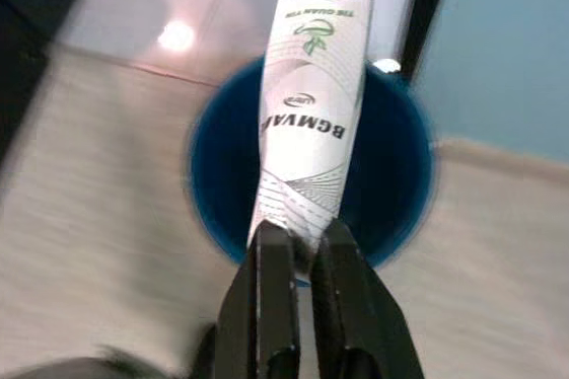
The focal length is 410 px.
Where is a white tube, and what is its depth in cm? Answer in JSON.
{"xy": [317, 106], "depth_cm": 12.1}
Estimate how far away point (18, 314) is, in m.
0.853
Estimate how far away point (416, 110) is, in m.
0.489
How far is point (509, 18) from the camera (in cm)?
42.3
